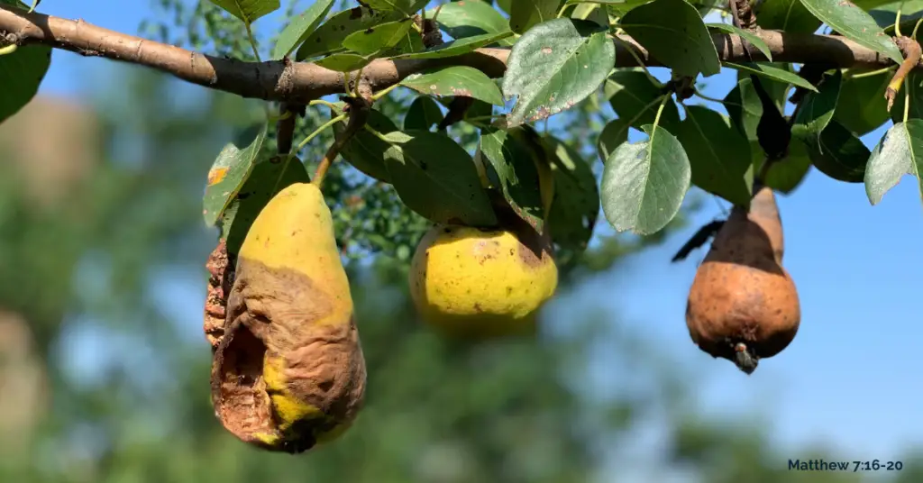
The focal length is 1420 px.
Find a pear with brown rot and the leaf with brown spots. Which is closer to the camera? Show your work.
Pear with brown rot: at (744, 289), depth ≈ 62.7 cm
Leaf with brown spots: at (555, 68), depth ≈ 52.4 cm
Compare the depths: 52.4 < 62.7
Closer to the camera: leaf with brown spots
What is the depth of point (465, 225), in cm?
58.1
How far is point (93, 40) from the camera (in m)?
0.53
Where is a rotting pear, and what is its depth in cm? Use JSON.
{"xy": [289, 331], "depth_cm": 49.5}
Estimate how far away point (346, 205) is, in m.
0.82
